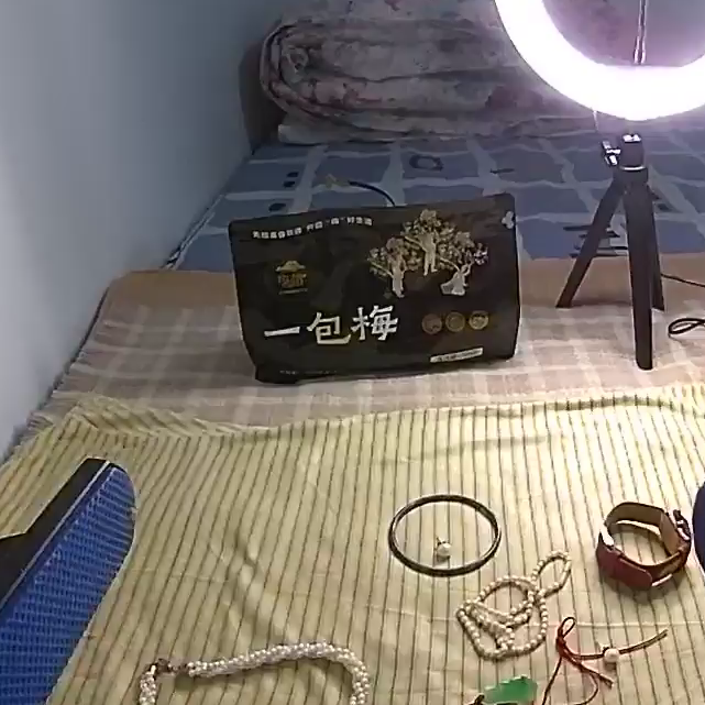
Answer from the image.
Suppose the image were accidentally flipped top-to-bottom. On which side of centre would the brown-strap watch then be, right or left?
Right.
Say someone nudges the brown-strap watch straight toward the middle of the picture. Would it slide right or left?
Left.
